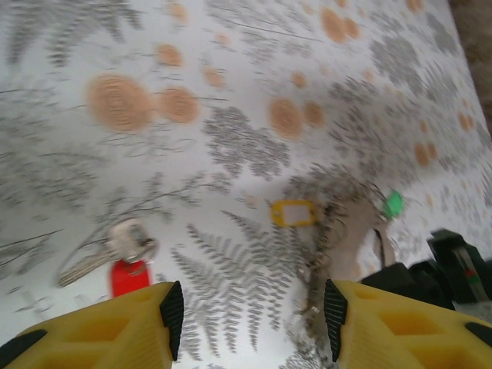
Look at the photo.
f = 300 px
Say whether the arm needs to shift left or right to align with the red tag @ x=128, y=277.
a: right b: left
b
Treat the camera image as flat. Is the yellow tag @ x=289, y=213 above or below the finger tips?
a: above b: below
a
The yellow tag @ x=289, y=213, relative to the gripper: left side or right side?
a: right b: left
a
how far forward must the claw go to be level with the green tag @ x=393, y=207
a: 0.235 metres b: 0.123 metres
a
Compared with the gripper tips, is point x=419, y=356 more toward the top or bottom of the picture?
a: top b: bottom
b
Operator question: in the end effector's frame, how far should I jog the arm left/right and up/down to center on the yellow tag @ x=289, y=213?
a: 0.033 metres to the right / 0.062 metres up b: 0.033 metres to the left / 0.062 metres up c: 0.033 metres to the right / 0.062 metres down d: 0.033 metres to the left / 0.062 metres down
c
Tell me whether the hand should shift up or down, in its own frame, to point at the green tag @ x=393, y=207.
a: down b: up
a
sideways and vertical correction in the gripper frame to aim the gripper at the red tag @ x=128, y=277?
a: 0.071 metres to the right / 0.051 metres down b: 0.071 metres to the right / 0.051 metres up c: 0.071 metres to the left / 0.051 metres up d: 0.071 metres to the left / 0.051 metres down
d
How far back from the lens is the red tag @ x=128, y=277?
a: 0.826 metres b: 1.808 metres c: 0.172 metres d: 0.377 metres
c
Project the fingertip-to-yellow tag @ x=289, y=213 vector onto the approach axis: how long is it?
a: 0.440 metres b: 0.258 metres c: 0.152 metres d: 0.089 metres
c
